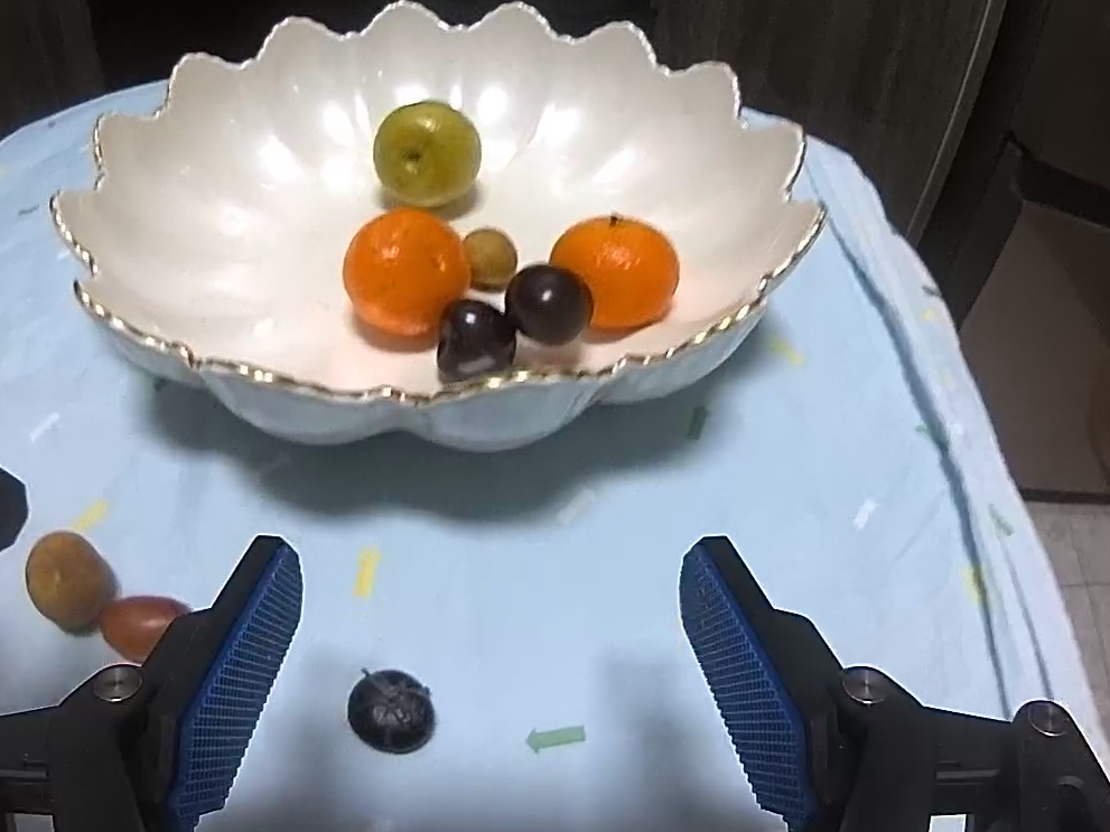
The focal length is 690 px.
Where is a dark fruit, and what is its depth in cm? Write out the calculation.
Position in the image: (546, 301)
Edge pixels: (508, 284), (587, 324)
Span in pixels = sqrt((587 - 508)**2 + (324 - 284)**2) = 89 px
True span ~ 2.8 cm
Distance = focal length * true span / span in pixels = 690 * 2.8 / 89 = 21.7 cm
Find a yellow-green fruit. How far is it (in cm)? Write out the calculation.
Position in the image: (427, 150)
Edge pixels: (374, 165), (480, 144)
Span in pixels = sqrt((480 - 374)**2 + (165 - 144)**2) = 108 px
True span ~ 4.6 cm
Distance = focal length * true span / span in pixels = 690 * 4.6 / 108 = 29.4 cm
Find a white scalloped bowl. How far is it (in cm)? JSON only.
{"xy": [222, 211], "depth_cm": 29.3}
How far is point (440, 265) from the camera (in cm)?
22.9
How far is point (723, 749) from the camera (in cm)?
14.9
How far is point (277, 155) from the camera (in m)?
0.320
